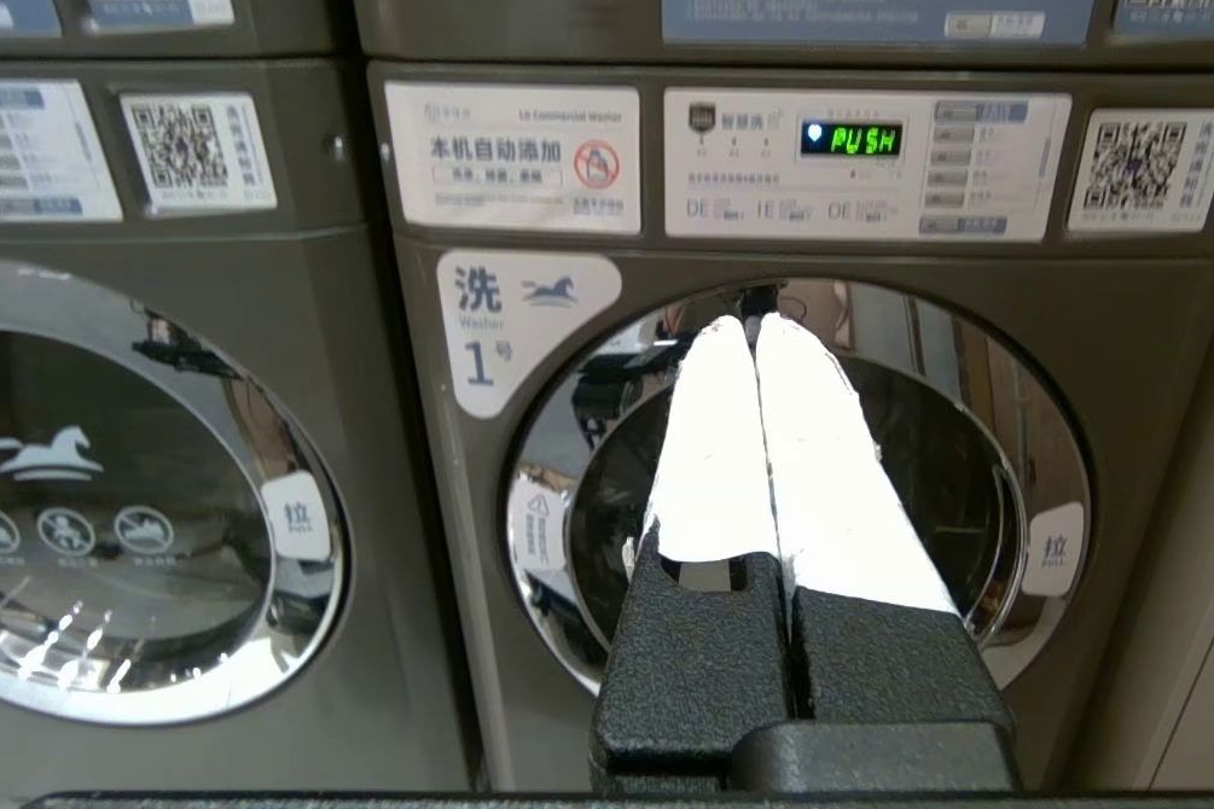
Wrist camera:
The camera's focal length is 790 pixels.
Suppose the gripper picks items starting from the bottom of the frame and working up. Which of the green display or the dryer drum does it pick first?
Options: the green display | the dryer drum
the dryer drum
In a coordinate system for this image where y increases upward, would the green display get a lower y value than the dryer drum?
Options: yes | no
no
